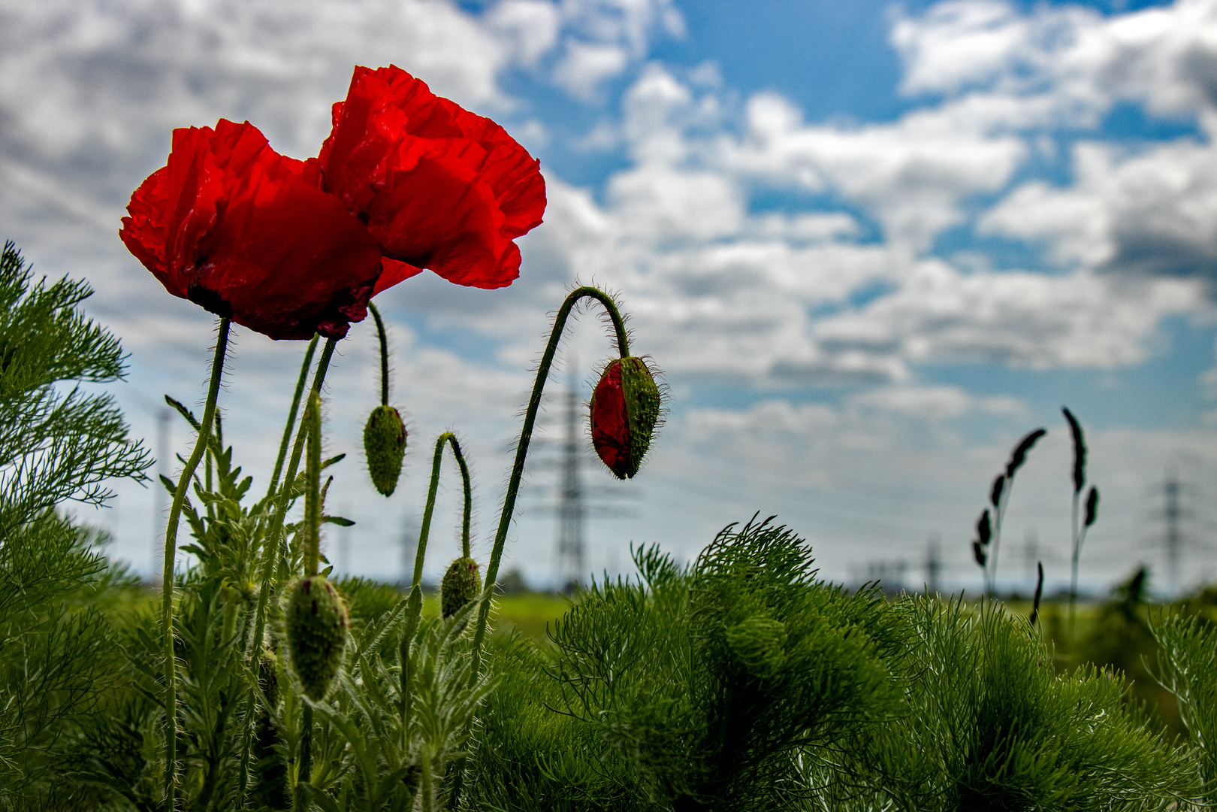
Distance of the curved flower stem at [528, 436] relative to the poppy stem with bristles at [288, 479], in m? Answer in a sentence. The direct distance between the poppy stem with bristles at [288, 479] and the curved flower stem at [528, 436] works out to 0.049 m.
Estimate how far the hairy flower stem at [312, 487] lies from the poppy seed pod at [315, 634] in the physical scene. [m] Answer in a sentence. From the poppy seed pod at [315, 634] to the hairy flower stem at [312, 487] it is 0.025 m.
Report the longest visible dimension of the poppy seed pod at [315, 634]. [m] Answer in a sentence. The estimated length of the poppy seed pod at [315, 634] is 0.021 m.
